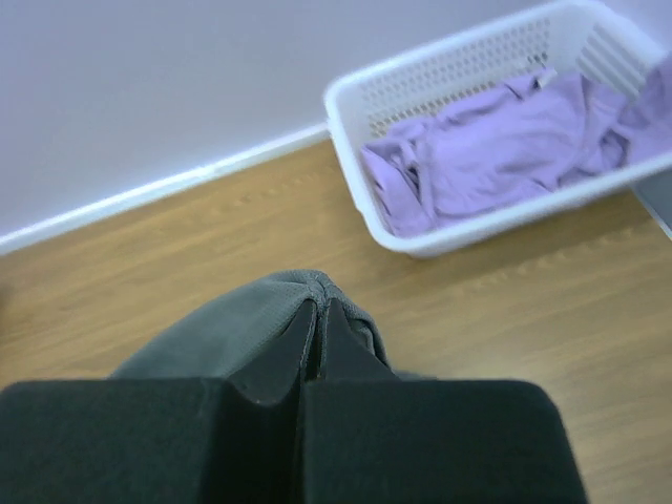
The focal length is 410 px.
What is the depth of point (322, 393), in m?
0.034
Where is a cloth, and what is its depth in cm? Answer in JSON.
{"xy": [505, 146], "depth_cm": 48.6}
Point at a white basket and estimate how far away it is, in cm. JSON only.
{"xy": [582, 36], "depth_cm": 49.8}
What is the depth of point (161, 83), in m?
0.522
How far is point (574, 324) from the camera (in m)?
0.417
